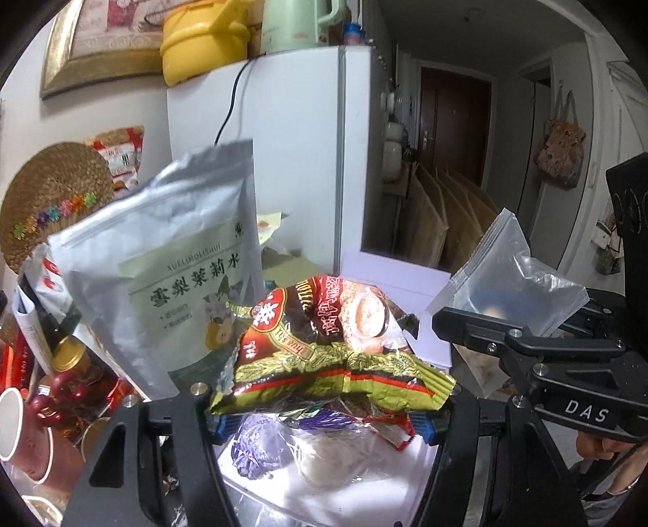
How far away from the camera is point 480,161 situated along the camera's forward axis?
2488 millimetres

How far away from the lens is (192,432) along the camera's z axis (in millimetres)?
51

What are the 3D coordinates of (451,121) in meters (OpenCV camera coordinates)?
(1.608, -1.905, 2.372)

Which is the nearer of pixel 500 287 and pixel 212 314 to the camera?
pixel 500 287

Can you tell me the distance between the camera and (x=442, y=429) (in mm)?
61

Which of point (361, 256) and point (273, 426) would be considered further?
point (361, 256)

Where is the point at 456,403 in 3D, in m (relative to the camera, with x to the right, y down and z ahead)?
(0.043, 0.042, 0.065)

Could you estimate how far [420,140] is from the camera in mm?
2653

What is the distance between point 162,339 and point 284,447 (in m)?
0.162

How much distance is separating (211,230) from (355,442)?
26.7cm

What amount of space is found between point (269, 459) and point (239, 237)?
8.98 inches

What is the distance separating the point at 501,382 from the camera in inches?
4.03

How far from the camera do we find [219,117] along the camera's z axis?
426 millimetres

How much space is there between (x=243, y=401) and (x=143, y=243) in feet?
0.505

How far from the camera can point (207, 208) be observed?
0.629 ft

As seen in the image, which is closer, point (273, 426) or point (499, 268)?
point (499, 268)

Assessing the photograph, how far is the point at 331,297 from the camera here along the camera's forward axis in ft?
0.289

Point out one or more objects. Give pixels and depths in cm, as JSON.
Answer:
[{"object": "green label", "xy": [173, 283], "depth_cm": 18.0}, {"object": "purple packet", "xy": [259, 445], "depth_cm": 20.6}, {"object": "white fridge", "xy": [284, 142], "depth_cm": 42.8}, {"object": "silver packet", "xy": [510, 276], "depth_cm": 10.2}]
